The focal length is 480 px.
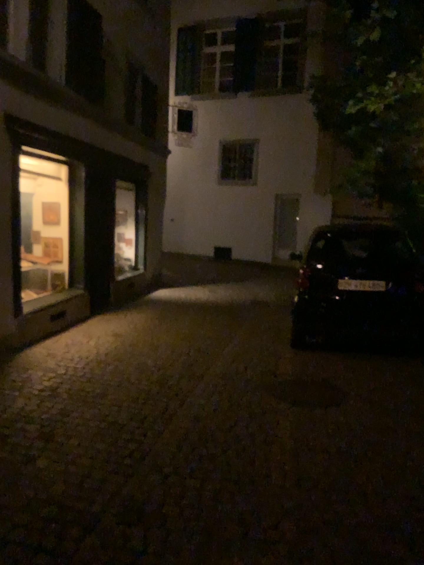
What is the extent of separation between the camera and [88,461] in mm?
3002

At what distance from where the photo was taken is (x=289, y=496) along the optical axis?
2.69 metres

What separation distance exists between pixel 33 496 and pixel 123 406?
1.32 meters

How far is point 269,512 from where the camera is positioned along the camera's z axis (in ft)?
8.36

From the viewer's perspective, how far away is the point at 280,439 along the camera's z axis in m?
3.40

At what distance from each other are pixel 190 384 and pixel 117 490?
1830 millimetres

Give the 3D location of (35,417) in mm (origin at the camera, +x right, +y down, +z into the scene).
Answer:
(-1311, 1051, 3549)

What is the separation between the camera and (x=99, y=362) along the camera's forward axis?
4.93 metres

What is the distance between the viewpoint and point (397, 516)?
250 cm

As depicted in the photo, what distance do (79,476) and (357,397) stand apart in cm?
251

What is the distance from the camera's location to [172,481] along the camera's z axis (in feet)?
9.29

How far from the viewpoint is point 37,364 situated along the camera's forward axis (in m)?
4.73

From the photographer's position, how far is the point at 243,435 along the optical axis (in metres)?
3.46

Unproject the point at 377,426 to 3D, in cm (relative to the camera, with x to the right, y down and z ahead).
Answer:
(127, 114, 363)

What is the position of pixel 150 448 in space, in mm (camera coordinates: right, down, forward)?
(-414, 1168, 3234)
